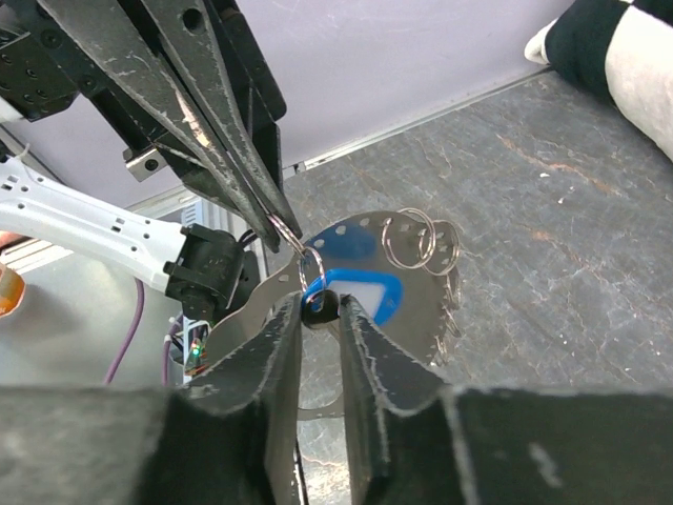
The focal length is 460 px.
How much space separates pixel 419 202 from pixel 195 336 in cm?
34.5

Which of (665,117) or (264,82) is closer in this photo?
(264,82)

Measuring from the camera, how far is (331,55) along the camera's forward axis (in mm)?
678

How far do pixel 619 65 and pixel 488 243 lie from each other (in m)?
0.235

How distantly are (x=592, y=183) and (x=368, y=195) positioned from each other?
0.921 feet

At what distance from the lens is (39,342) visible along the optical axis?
2.190 ft

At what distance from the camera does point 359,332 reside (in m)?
0.108

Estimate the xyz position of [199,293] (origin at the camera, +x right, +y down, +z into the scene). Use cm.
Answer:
(-14.3, 4.2, 46.8)

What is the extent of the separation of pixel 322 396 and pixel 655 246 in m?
0.389

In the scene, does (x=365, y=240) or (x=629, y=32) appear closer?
(x=365, y=240)

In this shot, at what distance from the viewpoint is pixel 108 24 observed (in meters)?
0.146

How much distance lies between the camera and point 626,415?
32 mm

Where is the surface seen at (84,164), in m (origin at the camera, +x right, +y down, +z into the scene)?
(-0.408, -0.142, 0.723)

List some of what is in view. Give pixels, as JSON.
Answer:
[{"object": "blue-headed key", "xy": [360, 289]}]

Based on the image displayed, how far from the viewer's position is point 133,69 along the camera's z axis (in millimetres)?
150

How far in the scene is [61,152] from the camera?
69.8cm

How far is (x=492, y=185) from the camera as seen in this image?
1.955ft

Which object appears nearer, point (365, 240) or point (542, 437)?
point (542, 437)
